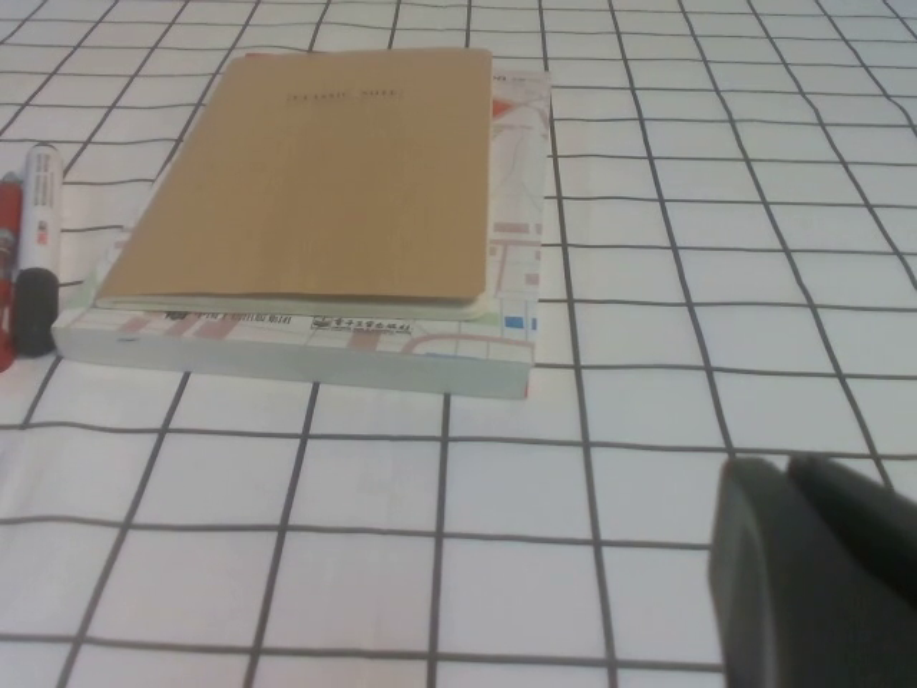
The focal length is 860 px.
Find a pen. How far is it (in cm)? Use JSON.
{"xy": [43, 185], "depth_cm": 39.4}
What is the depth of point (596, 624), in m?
0.245
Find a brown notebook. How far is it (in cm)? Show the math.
Position in the image: (325, 182)
Edges: (167, 175), (487, 185)
Span in pixels = √((487 − 167)² + (185 − 175)²) = 320 px
Real span ≈ 14.1 cm
Depth = focal length × real span / span in pixels = 860 × 14.1 / 320 = 37.9 cm
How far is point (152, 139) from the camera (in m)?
0.453
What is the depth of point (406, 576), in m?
0.257
